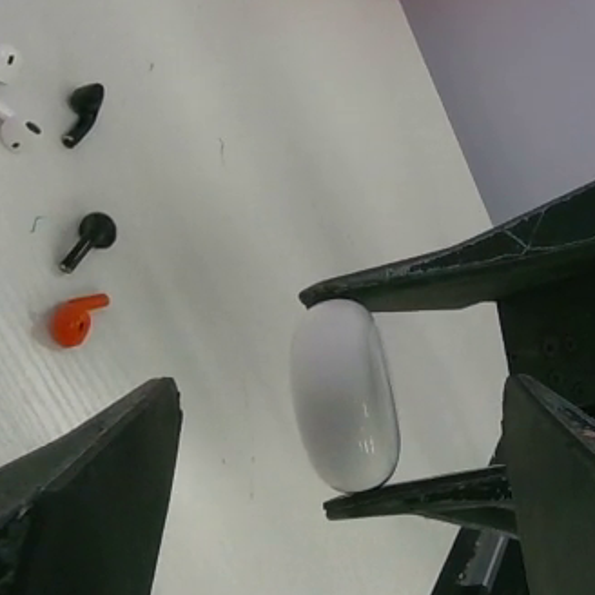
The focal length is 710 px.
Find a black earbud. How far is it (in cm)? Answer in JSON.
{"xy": [86, 98], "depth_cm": 31.5}
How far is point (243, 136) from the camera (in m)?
0.421
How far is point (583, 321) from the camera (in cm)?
21.0
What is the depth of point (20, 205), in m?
0.283
